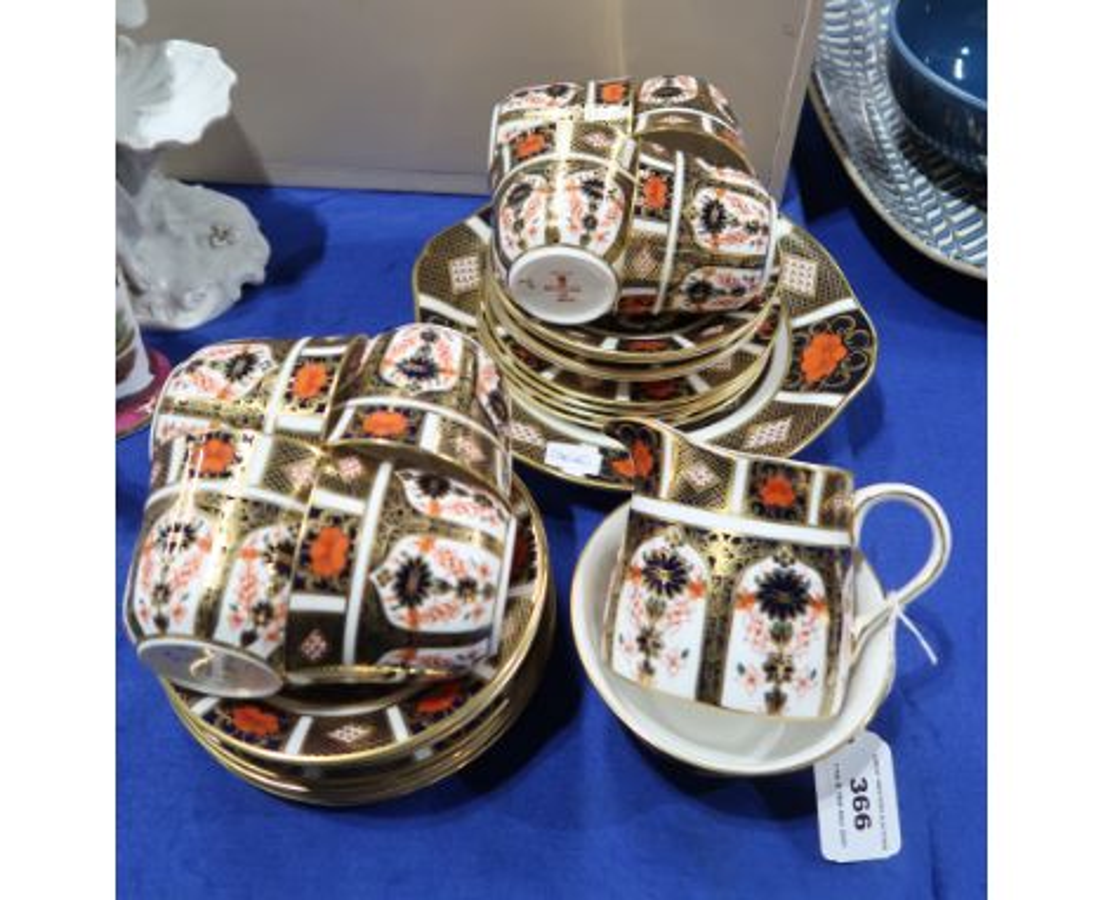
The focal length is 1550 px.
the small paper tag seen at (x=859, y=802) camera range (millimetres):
584
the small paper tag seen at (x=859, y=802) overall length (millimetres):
47
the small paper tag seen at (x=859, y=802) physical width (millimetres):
30
